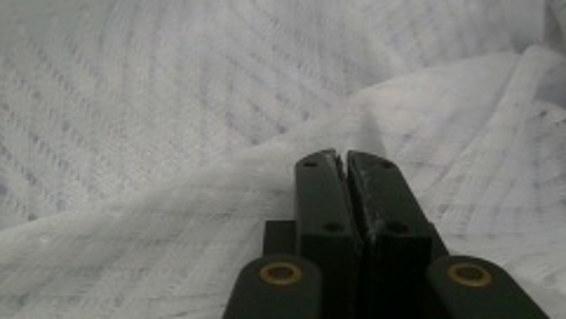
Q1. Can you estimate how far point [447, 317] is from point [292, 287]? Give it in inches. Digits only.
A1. 0.8

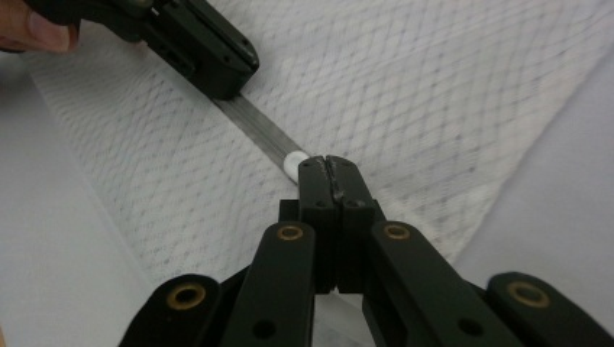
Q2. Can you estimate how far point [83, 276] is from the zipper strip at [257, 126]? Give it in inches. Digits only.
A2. 4.0

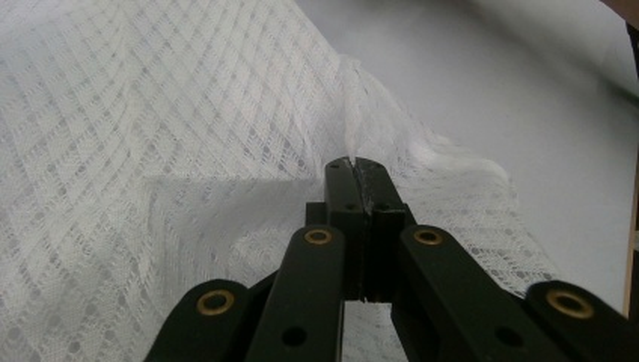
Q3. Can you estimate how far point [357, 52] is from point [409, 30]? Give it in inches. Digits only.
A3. 1.7

